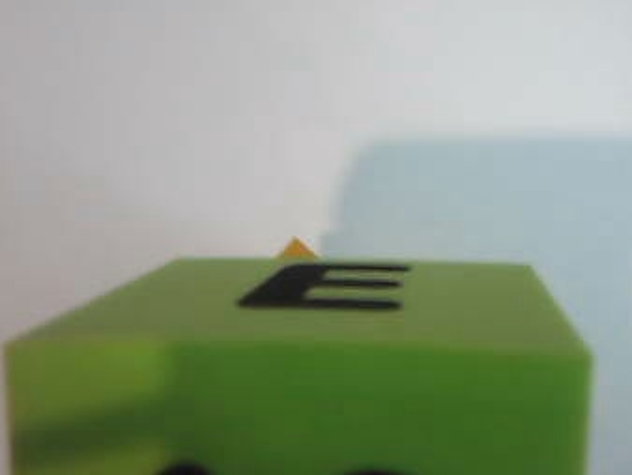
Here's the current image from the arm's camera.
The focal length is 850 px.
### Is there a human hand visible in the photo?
No, there isn't.

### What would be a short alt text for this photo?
Close-up of a green block marked with a black E

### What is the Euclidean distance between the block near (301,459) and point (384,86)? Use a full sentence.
Measured in 3D, the distance from the block near (301,459) to point (384,86) is 15.4 cm.

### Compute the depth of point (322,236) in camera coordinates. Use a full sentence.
Point (322,236) sits 21.5 cm from the camera.

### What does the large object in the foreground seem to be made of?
It seems to be made of smooth plastic or painted wood.

